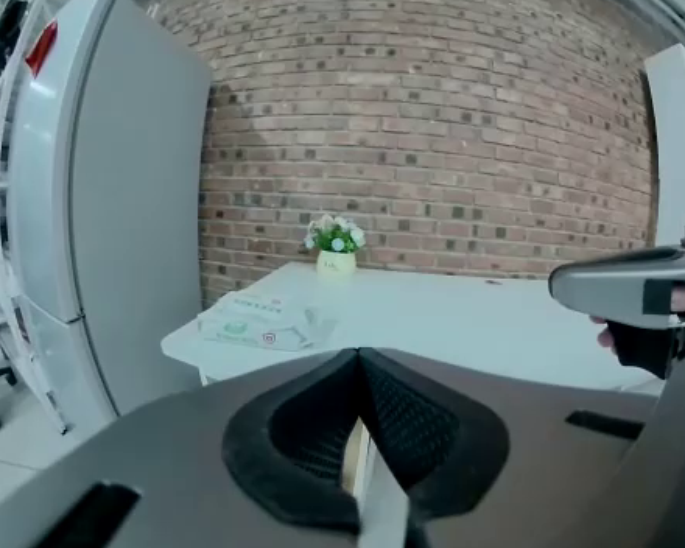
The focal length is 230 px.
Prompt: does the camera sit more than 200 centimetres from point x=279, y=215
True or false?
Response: false

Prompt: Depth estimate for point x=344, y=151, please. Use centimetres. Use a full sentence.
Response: Point x=344, y=151 lies at roughly 73.5 centimetres from the camera.

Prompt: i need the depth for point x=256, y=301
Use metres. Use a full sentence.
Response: Measured from the camera, point x=256, y=301 is 0.381 metres away.

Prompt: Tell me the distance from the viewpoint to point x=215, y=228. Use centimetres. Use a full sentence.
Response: The distance from the camera to point x=215, y=228 is 86.1 centimetres.

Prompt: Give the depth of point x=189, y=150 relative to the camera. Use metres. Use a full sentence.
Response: From the viewpoint of this photo, point x=189, y=150 is 0.659 metres away.

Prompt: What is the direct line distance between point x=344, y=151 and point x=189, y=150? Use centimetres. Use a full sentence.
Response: Point x=189, y=150 lies at a distance from point x=344, y=151 of about 54.7 centimetres.

